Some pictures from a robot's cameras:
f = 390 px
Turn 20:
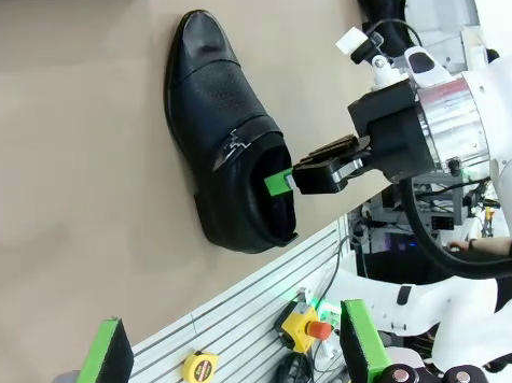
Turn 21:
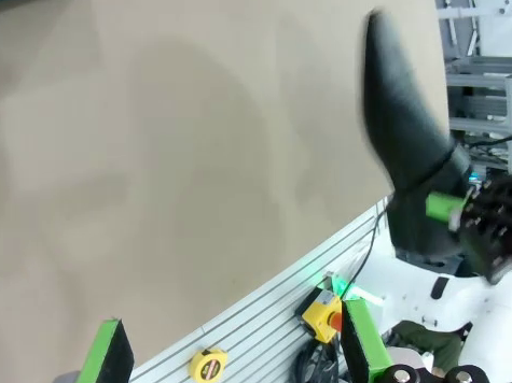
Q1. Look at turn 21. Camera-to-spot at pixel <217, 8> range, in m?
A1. about 0.362 metres

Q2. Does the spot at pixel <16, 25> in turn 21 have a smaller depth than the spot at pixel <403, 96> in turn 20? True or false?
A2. true

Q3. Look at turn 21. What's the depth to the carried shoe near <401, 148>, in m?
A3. about 0.350 metres

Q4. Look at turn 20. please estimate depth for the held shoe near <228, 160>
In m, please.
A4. about 0.383 metres

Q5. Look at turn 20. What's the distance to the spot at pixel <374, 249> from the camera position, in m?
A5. about 2.950 metres

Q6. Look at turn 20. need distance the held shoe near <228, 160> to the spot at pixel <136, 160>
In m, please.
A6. about 0.092 metres

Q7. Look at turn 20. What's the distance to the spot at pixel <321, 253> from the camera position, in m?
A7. about 0.912 metres

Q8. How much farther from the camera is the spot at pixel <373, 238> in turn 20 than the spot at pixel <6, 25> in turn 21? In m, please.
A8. 2.698 metres

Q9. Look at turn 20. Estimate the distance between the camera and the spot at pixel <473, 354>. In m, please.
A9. about 0.678 metres

